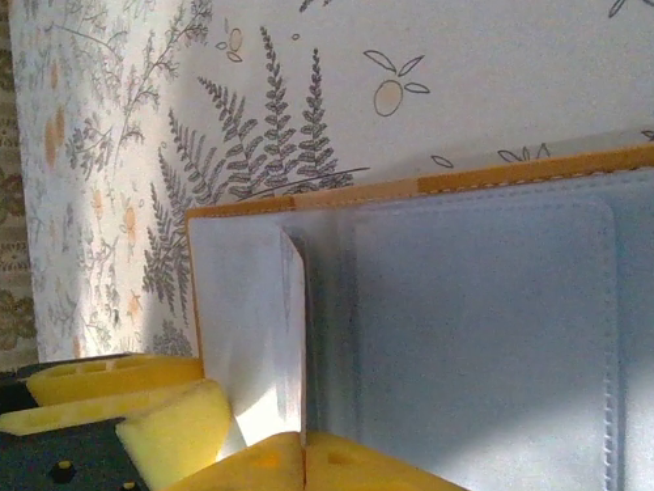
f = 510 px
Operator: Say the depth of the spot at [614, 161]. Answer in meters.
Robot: 0.078
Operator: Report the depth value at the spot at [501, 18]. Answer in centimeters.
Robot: 9.4
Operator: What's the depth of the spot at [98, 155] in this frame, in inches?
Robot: 11.5
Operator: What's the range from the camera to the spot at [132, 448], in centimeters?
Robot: 12.6
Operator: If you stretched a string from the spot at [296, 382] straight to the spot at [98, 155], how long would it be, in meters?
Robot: 0.220
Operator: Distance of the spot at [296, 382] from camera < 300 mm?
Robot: Yes.
